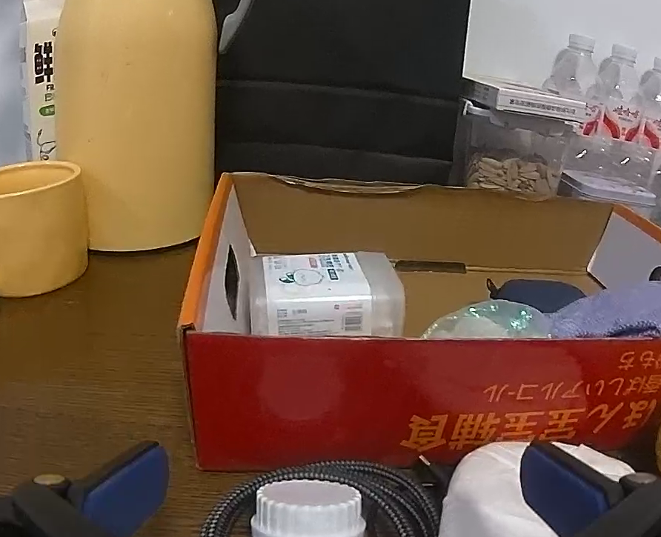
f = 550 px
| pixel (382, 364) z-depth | 19.8 cm |
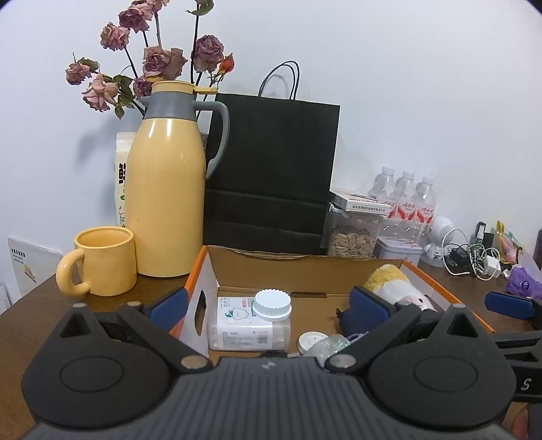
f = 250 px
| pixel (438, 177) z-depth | 57.3 cm |
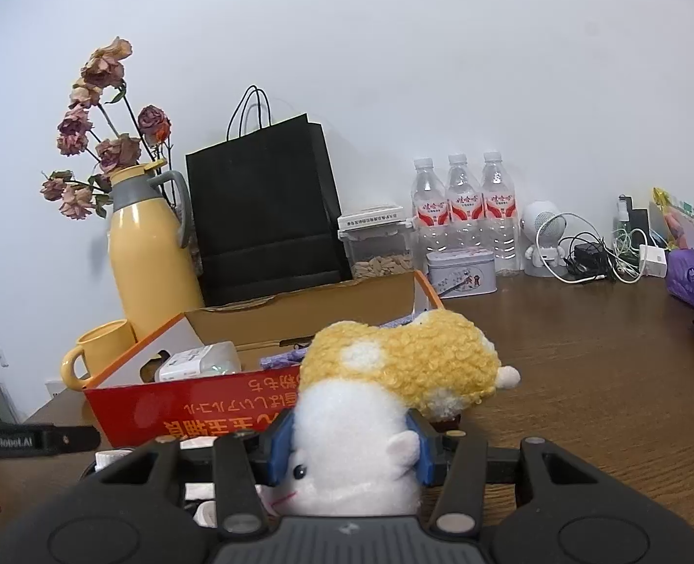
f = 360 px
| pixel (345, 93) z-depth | 61.4 cm |
